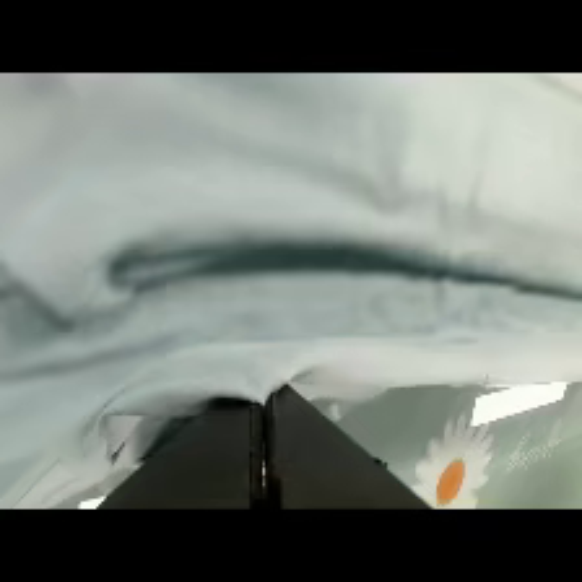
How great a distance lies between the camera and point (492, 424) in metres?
0.534

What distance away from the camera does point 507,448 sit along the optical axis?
562mm

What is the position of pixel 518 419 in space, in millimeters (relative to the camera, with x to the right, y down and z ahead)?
(222, 107, 561)

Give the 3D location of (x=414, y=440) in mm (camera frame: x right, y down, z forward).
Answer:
(106, 104, 464)

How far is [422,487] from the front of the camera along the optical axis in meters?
0.484

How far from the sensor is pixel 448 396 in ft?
1.570

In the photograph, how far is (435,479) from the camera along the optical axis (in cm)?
49.4

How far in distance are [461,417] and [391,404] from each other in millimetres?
95

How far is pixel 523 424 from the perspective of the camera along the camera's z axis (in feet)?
1.871

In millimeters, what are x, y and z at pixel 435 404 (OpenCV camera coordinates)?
(123, 77, 470)

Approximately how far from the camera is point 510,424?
55.4 cm

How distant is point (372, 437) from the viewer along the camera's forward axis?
1.412ft

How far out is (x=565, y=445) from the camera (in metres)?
0.642
